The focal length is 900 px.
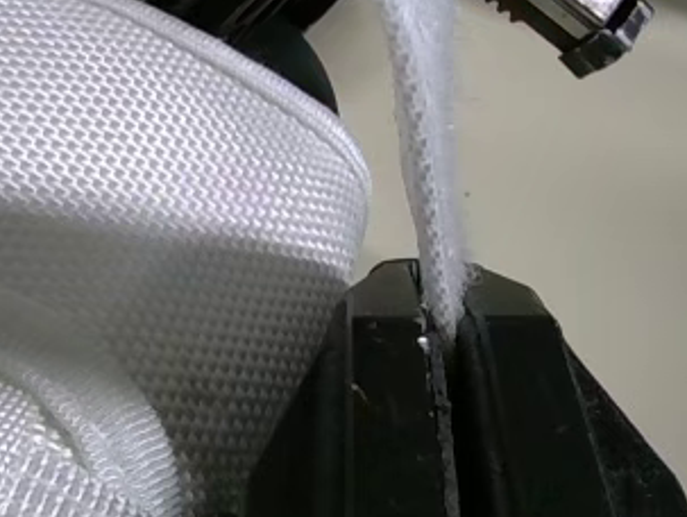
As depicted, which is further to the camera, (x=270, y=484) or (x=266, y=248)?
(x=266, y=248)

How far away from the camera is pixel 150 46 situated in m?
0.10

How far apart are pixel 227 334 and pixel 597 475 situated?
0.144ft

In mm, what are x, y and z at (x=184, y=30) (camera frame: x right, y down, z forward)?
(-18, -27, 104)

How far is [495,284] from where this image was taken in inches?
3.48

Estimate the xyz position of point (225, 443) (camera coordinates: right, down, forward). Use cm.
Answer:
(-1.2, 1.8, 8.9)

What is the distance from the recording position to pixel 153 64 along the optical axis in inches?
3.93

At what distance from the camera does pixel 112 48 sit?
98mm

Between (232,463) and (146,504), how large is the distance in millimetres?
10

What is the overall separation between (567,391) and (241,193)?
0.05 metres

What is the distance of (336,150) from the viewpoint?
0.12 meters

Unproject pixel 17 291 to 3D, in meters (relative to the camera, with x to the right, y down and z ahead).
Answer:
(-0.032, 0.003, 0.088)

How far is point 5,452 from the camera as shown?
0.08 meters

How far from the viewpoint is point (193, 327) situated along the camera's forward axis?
0.308ft

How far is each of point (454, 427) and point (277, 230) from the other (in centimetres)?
3.6

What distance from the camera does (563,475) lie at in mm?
63

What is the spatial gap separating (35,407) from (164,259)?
21 millimetres

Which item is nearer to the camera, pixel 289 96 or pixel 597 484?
pixel 597 484

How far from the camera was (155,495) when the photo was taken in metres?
0.08

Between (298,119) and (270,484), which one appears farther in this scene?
(298,119)
